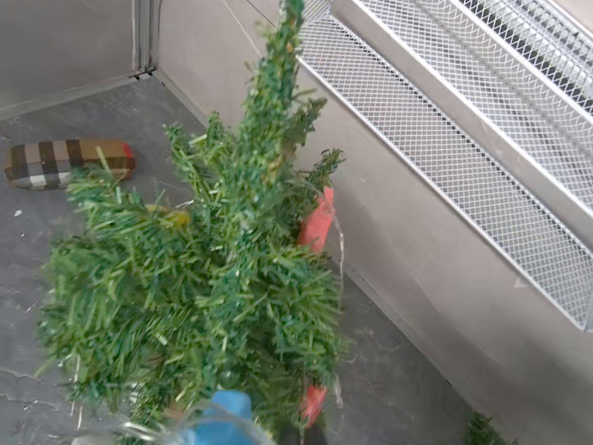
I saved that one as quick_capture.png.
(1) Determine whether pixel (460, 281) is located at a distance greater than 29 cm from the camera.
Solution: Yes.
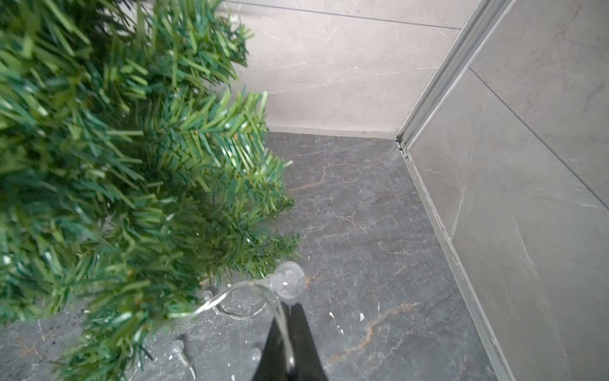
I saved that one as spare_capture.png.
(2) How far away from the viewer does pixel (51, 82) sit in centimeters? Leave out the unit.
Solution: 8.8
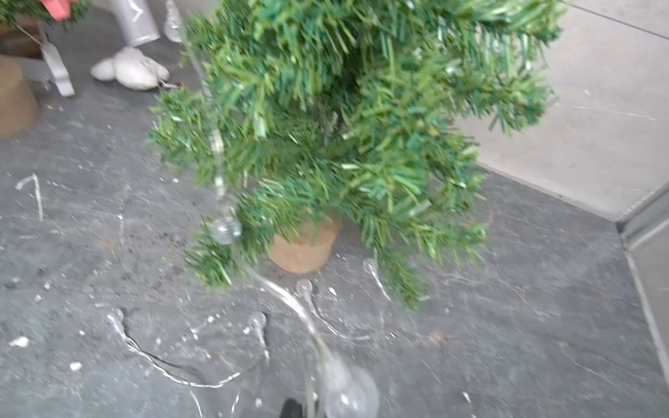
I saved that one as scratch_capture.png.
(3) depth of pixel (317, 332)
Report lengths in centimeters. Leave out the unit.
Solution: 32.1
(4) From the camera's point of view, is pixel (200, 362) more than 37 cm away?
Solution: No.
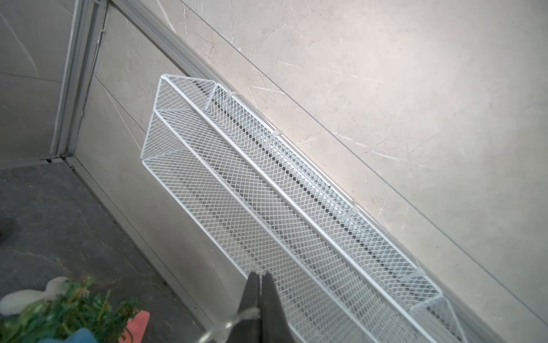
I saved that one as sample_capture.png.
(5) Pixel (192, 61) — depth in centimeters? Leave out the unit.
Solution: 32.3
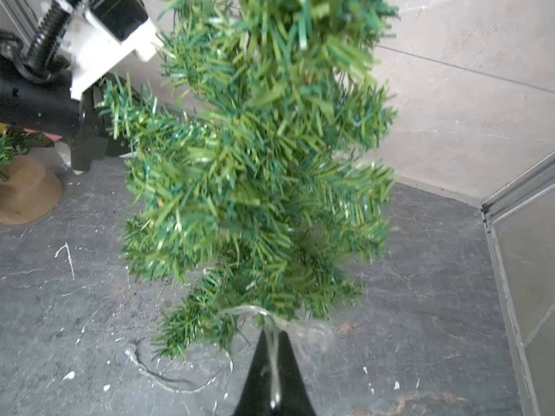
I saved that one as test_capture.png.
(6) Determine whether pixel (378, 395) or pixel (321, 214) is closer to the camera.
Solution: pixel (321, 214)
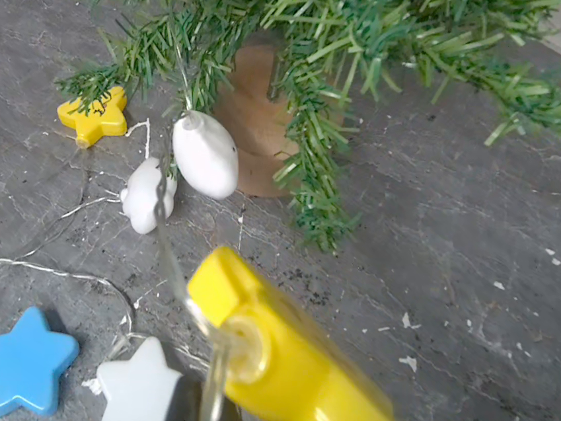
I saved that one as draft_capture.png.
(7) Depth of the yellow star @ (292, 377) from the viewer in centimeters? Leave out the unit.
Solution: 9.5
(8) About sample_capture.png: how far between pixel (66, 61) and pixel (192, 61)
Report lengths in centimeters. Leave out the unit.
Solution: 35.6
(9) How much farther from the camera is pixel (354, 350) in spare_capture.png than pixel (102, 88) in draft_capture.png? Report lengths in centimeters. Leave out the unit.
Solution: 7.1
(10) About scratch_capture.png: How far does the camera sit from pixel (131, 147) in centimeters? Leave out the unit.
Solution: 42.5
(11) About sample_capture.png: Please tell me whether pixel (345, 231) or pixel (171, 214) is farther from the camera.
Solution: pixel (171, 214)
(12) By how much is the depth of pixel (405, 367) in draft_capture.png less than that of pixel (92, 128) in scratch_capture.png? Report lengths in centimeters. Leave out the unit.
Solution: 11.8
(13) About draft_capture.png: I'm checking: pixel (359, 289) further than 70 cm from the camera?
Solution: No.
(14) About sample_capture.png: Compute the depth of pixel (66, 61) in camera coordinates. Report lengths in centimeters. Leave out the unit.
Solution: 43.7
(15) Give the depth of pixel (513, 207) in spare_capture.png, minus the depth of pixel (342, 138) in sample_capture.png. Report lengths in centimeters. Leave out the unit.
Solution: 7.7
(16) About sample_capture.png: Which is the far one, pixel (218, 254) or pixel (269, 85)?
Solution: pixel (218, 254)
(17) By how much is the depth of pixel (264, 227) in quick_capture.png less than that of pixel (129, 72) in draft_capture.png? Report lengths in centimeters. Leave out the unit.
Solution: 3.8
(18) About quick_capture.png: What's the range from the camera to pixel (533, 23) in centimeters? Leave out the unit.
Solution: 31.2
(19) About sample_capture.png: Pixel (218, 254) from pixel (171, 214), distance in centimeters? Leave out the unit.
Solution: 14.3
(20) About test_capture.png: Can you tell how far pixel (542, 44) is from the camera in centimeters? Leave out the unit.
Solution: 32.6
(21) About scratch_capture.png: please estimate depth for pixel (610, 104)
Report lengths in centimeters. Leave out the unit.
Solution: 51.8
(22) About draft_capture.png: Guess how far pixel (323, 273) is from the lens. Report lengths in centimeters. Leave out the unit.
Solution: 32.9
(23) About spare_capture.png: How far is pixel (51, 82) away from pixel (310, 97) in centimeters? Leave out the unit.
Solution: 45.0
